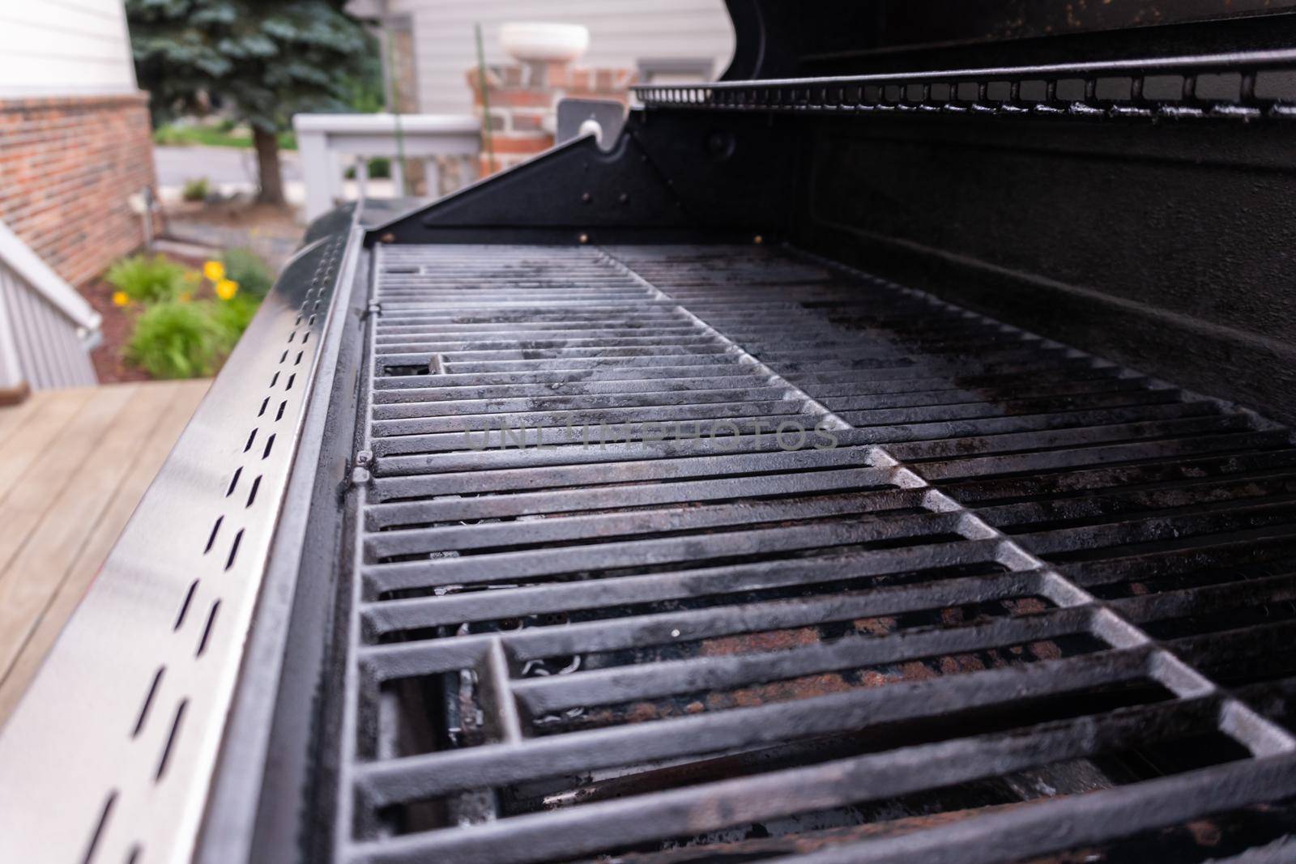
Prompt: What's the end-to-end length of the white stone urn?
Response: 0.42 metres.

